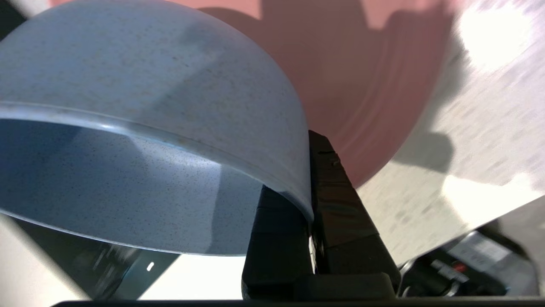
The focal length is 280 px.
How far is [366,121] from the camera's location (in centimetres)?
13.8

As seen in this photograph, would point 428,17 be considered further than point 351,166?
No

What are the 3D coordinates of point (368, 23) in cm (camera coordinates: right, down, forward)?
(4.2, -5.8, 11.9)

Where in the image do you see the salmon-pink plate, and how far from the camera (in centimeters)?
(362, 72), 12.9 centimeters

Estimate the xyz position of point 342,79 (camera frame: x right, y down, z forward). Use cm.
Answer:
(3.4, -3.7, 13.4)

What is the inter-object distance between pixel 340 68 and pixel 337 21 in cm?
2.0

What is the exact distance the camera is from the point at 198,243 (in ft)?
0.582

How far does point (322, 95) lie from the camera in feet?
0.467

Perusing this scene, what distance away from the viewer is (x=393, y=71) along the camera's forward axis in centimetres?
12.3

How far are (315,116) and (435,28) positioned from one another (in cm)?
6.5

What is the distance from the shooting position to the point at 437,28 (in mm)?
110

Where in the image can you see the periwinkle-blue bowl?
(140, 98)

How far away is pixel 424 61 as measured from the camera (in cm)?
11.7

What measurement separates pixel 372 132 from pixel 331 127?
2.1 centimetres

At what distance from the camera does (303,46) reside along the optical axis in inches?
5.34

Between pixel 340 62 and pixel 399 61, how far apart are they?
0.026 meters

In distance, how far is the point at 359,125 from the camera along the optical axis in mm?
141
